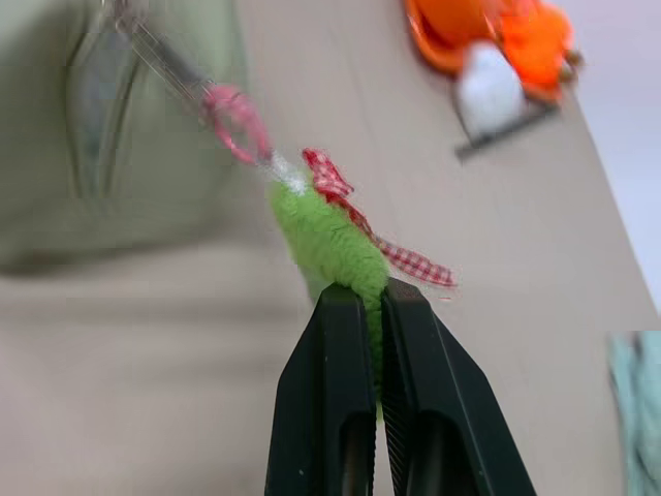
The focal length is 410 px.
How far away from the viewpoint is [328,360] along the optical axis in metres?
0.066

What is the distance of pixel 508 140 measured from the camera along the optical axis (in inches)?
18.61

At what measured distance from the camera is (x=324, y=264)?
9.2 centimetres

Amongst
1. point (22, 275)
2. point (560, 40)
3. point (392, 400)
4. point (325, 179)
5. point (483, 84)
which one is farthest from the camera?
point (560, 40)

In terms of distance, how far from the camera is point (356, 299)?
81 mm

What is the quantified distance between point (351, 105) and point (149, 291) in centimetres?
23.7

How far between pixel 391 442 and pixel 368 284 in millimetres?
30

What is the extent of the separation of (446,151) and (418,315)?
14.52 inches

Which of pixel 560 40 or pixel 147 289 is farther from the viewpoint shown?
pixel 560 40

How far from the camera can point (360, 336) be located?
0.232 ft

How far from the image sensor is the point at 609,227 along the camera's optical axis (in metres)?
0.545

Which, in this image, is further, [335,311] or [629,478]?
[629,478]

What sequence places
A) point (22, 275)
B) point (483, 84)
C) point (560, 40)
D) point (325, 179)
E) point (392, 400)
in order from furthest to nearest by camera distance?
point (560, 40), point (483, 84), point (22, 275), point (325, 179), point (392, 400)

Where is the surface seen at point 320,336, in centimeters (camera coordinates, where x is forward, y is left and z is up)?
(7.3, 0.1, -1.6)

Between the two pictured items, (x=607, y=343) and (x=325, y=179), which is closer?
(x=325, y=179)

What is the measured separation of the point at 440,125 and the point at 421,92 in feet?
0.129

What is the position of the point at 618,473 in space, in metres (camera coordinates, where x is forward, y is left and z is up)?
(0.401, -0.290, -0.225)

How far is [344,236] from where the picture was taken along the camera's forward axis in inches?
3.59

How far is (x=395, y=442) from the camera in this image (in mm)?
72

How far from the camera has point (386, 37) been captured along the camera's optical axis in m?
0.416

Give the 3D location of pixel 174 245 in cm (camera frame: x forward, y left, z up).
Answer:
(23.9, 9.0, 0.1)

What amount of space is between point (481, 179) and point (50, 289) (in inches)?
15.28
